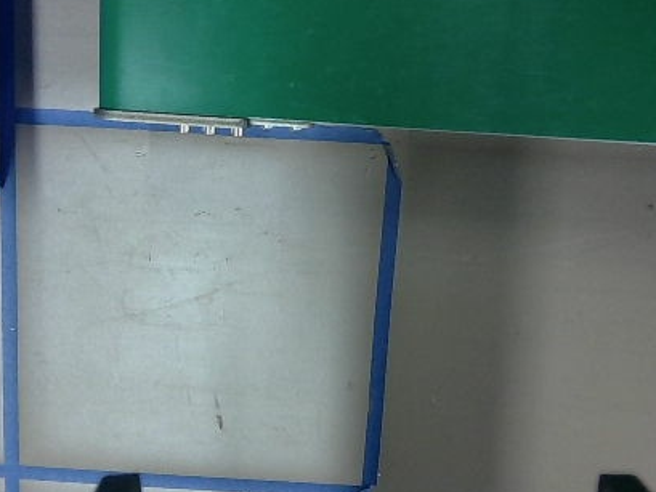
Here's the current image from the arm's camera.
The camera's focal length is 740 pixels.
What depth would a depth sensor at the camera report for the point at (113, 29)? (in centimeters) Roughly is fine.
Roughly 37 centimeters.
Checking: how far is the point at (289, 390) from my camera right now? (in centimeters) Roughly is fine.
49 centimeters.
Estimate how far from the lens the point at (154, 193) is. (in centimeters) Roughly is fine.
Looks like 46 centimeters.
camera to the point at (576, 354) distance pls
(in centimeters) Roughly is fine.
Roughly 49 centimeters from the viewpoint.
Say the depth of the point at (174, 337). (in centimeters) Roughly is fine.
Roughly 48 centimeters.
